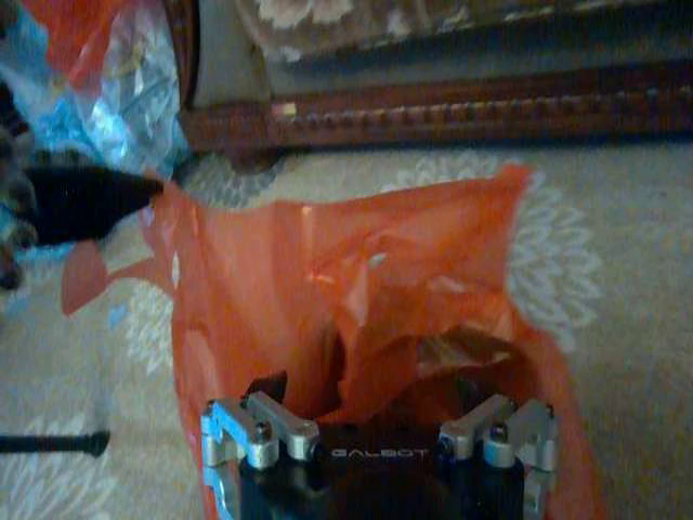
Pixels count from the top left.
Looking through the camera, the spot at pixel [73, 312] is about 79 cm away.
